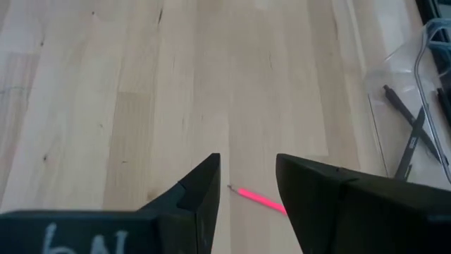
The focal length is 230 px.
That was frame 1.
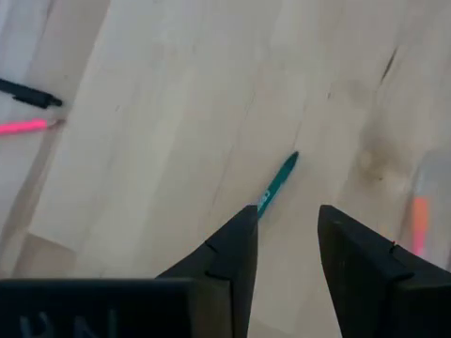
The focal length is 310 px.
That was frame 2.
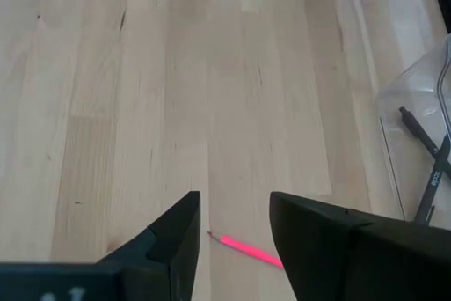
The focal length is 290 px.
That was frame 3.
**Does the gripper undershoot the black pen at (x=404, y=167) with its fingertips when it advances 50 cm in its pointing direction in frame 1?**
no

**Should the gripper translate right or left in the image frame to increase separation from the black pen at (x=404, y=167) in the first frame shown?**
left

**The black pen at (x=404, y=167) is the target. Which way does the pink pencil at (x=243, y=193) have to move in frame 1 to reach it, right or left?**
right

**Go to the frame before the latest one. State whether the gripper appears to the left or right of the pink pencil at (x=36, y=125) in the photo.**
right

